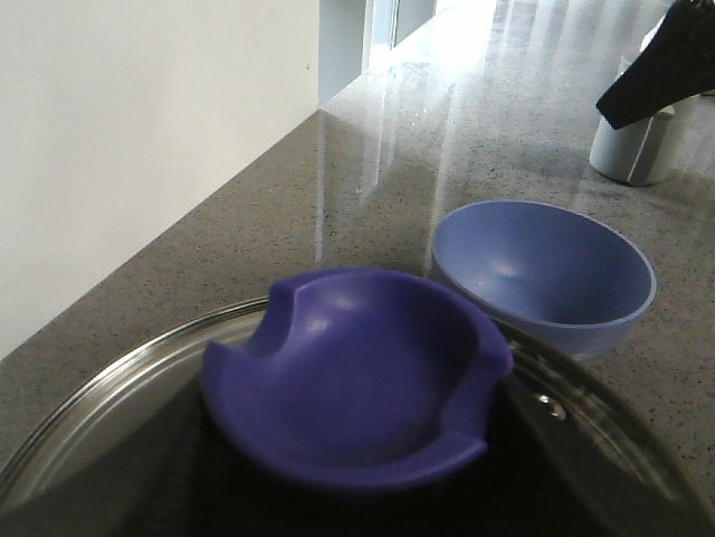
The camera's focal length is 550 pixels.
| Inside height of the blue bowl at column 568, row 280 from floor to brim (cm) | 5.8 centimetres |
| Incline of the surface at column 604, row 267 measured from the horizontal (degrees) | 77 degrees |
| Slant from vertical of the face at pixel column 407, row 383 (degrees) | 83 degrees |
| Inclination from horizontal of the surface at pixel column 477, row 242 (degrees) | 67 degrees |
